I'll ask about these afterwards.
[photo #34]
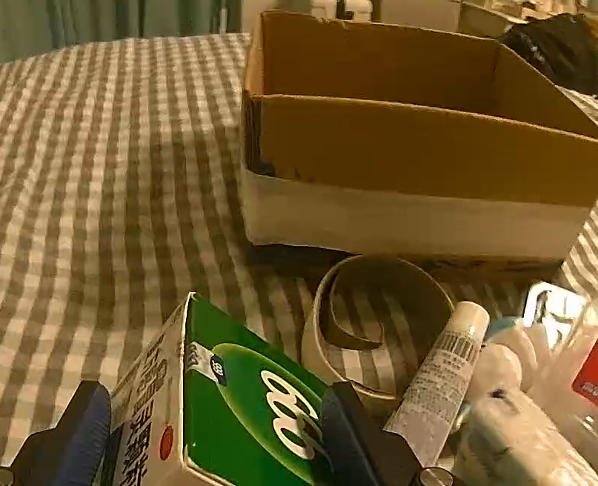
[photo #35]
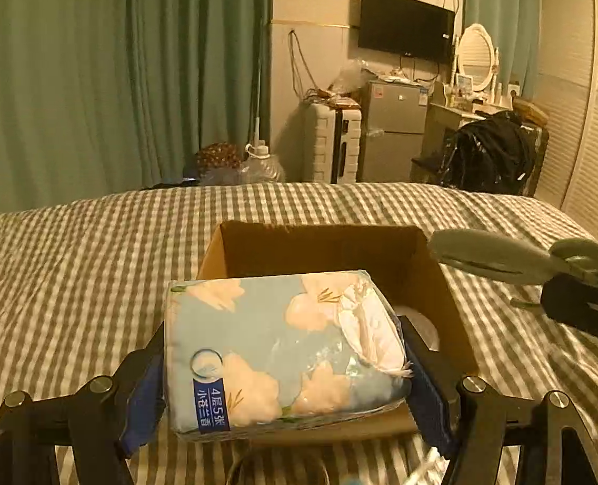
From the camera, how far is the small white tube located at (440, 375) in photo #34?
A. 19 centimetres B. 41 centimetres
A. 19 centimetres
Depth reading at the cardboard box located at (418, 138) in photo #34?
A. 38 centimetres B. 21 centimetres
B. 21 centimetres
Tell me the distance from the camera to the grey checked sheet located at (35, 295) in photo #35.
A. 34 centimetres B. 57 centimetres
A. 34 centimetres
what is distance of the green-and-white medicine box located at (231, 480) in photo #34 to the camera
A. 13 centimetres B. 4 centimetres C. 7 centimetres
C. 7 centimetres
